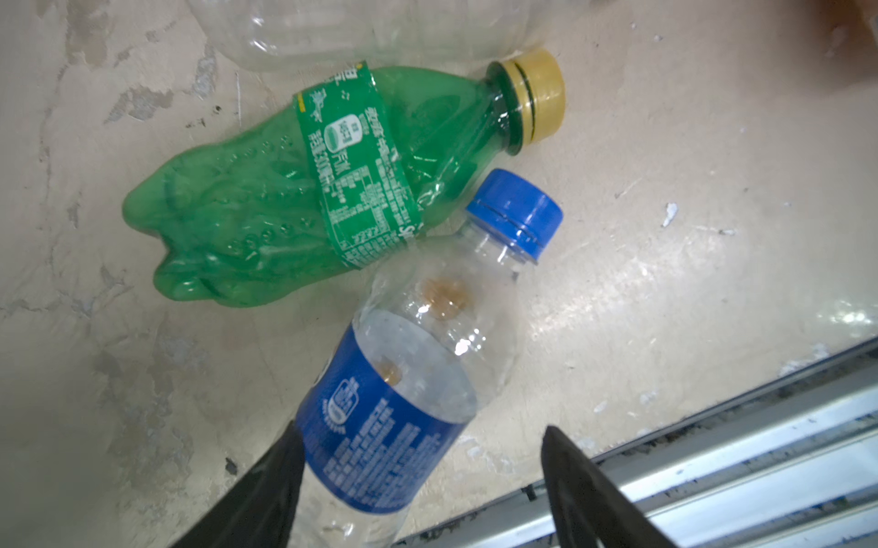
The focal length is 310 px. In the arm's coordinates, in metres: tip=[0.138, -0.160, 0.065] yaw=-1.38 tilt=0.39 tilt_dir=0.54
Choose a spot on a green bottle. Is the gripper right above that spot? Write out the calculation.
Green bottle: pixel (279, 208)
Going straight down, the gripper lands at: (419, 441)
Offset right in the picture ≈ -0.053 m
Offset up in the picture ≈ 0.068 m
Picture right, in the arm's axes = (cos(yaw), sin(yaw)) = (cos(-1.38), sin(-1.38)) = (0.190, -0.982)
Picture up, in the arm's axes = (-sin(yaw), cos(yaw)) = (0.982, 0.190)
Move = offset right × picture right + offset up × picture up = -0.053 × (0.190, -0.982) + 0.068 × (0.982, 0.190) = (0.057, 0.065) m
New position = tip + move = (0.138, -0.160) + (0.057, 0.065) = (0.195, -0.095) m
Length of the move = √(0.057² + 0.065²) = 0.086 m
Lined up (within 0.02 m)? 0.086 ≥ 0.02, so no
